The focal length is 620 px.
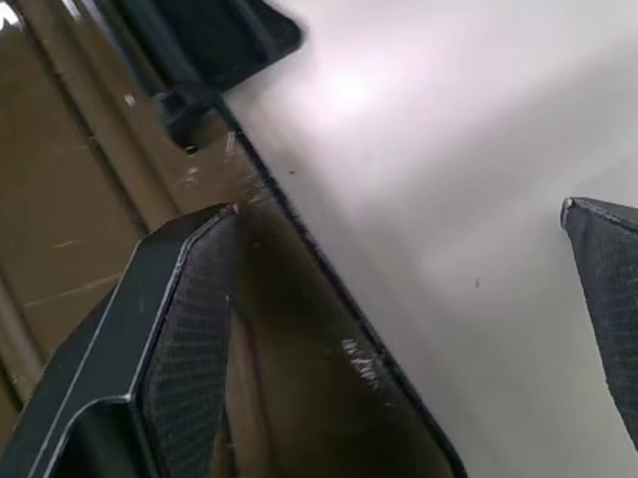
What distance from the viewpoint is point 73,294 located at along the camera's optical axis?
10.3 cm

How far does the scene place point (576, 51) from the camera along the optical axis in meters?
0.113

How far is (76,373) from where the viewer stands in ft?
0.204

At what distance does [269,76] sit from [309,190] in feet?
0.077

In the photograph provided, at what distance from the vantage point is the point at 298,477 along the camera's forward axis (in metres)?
0.096

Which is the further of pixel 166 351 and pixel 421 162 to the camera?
pixel 421 162

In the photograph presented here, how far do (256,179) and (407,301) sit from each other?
1.33 inches

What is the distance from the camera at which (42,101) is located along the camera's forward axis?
0.359 ft

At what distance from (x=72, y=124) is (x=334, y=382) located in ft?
0.212

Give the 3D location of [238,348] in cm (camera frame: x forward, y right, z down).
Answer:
(10.2, -1.3, 1.8)

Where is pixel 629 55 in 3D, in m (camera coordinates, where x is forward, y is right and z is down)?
(0.112, 0.058, -0.034)

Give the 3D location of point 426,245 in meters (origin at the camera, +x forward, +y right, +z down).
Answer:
(0.107, 0.019, 0.001)

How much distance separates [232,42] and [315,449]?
0.236 ft

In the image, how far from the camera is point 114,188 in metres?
0.107

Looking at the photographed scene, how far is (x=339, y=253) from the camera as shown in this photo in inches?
4.20

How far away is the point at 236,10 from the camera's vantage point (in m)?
0.112

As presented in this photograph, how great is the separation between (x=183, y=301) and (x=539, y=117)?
0.075 meters

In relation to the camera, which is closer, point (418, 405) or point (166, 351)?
point (166, 351)

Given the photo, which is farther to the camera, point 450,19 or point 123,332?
point 450,19

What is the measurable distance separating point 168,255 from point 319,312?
0.116 feet

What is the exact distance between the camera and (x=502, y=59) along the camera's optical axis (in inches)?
4.49
